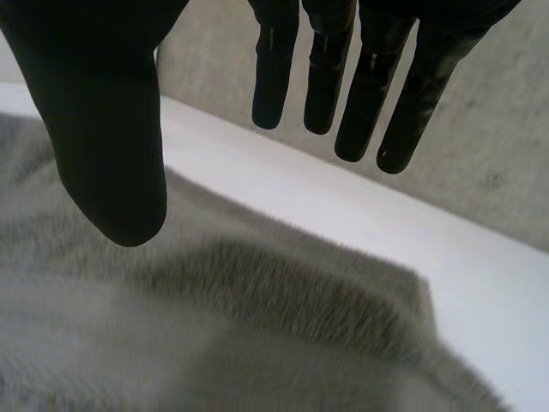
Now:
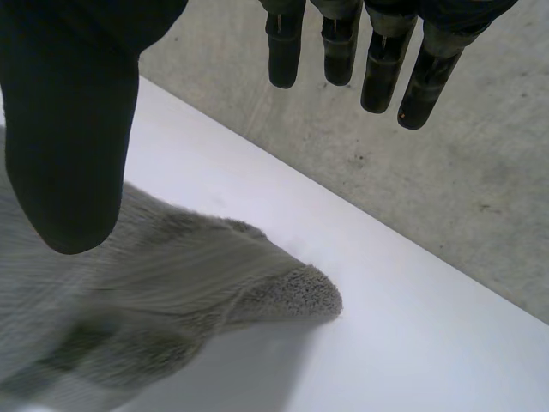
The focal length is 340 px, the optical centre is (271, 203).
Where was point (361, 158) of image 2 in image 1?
[496, 177]
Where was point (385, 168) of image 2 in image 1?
[529, 185]
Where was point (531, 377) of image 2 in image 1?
out of view
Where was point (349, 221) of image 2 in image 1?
[498, 248]
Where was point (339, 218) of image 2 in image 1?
[486, 246]
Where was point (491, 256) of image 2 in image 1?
out of view
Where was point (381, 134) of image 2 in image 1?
[518, 148]
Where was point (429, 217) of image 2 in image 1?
out of view
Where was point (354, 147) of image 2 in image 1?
[485, 166]
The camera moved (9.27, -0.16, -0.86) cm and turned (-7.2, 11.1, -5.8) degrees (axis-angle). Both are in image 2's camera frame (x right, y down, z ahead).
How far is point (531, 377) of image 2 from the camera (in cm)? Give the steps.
Match in image 1: out of view, so can't triangulate
Depth ≈ 36.5 cm
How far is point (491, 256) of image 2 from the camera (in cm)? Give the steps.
Match in image 1: out of view, so can't triangulate
Depth ≈ 52.8 cm
